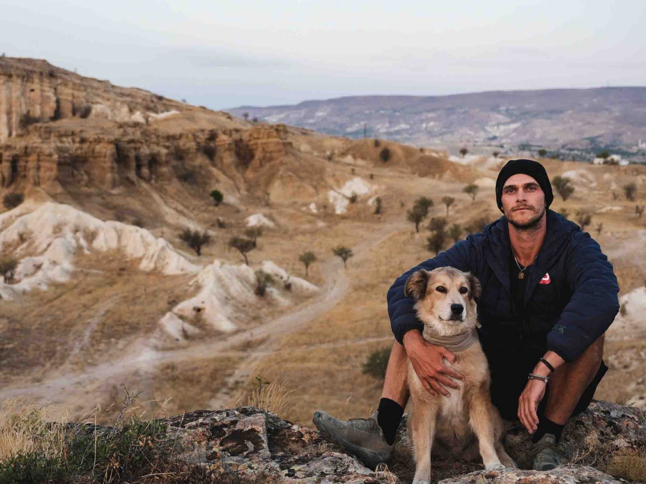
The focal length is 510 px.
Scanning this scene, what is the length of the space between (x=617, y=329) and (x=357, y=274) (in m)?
17.2

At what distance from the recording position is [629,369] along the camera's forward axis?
23.5 m

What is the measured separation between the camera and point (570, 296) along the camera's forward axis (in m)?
5.17

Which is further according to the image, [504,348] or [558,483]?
[504,348]

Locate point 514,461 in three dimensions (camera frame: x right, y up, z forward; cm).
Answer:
(185, -213, 507)

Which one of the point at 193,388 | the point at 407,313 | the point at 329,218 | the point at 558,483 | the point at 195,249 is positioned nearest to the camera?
the point at 558,483

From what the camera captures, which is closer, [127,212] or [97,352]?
[97,352]

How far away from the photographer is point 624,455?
4.81 meters

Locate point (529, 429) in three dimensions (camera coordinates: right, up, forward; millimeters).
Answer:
(1752, -1604, 4462)

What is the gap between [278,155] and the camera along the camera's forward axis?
67.9 meters

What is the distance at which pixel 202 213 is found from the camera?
54493mm

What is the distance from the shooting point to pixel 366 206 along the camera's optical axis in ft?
205

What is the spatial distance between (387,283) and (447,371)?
105ft

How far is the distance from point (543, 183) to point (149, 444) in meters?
4.45

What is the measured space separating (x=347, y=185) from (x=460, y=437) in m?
62.5

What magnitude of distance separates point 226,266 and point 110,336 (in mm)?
8962

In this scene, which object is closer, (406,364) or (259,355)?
(406,364)

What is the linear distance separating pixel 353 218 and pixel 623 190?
112 ft

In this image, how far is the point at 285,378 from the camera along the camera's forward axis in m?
21.9

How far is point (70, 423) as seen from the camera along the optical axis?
5.23 m

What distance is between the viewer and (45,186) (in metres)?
44.9

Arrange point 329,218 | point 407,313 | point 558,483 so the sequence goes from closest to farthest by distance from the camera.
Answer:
point 558,483 < point 407,313 < point 329,218

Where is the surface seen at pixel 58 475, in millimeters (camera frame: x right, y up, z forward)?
(-2089, -1848, 3878)
